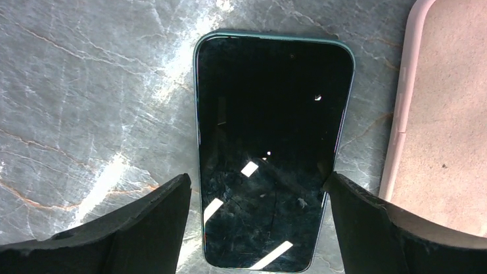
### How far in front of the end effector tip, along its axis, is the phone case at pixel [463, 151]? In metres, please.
0.012

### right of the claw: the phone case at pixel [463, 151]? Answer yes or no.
yes

